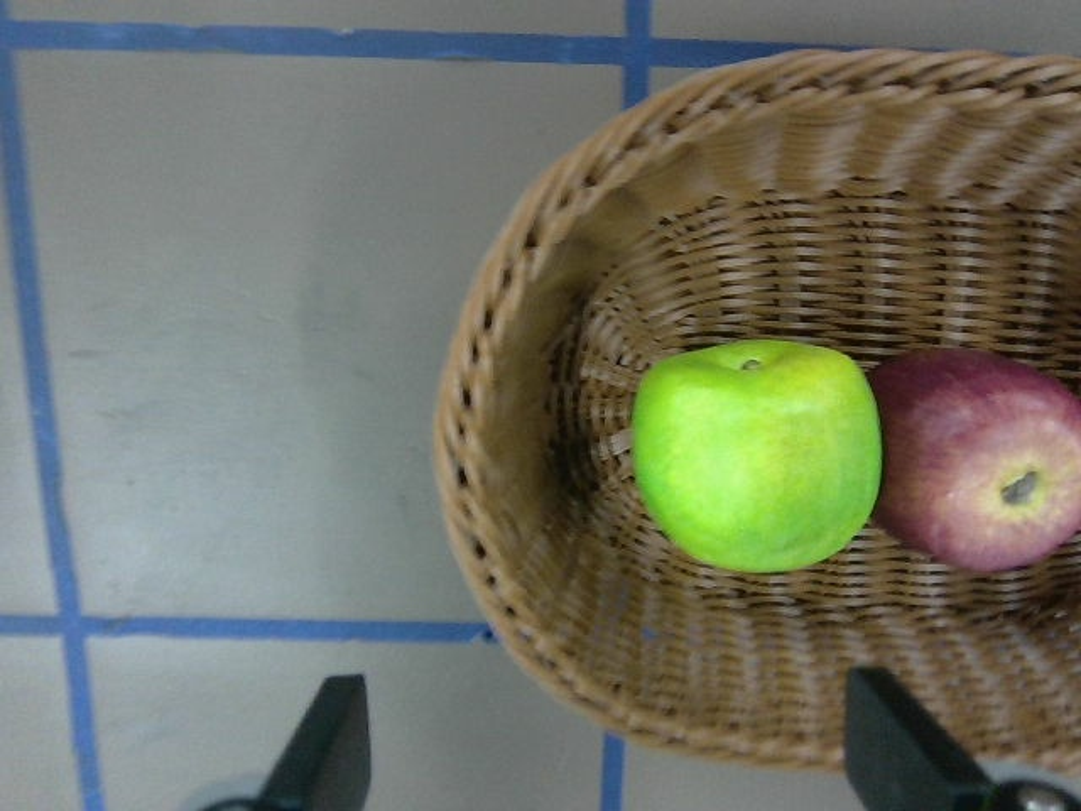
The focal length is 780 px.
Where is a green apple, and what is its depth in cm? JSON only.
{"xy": [755, 451], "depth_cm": 23.4}
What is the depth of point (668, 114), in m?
0.23
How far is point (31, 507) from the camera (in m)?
0.32
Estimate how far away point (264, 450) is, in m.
0.32
